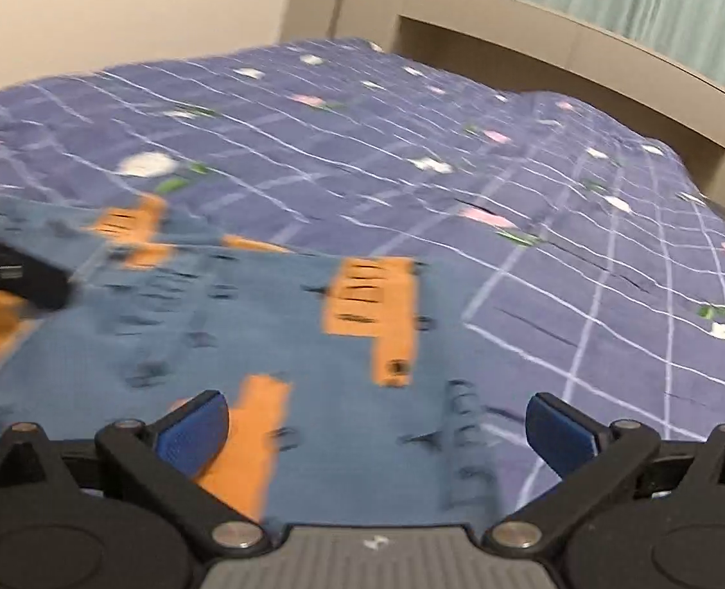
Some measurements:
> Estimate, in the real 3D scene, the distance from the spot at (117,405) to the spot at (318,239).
Somewhere around 0.19 metres.
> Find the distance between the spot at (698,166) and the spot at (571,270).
1.58 metres
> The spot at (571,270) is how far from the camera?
About 0.34 metres.
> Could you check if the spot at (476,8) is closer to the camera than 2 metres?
Yes
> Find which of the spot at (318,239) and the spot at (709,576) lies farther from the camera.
The spot at (318,239).
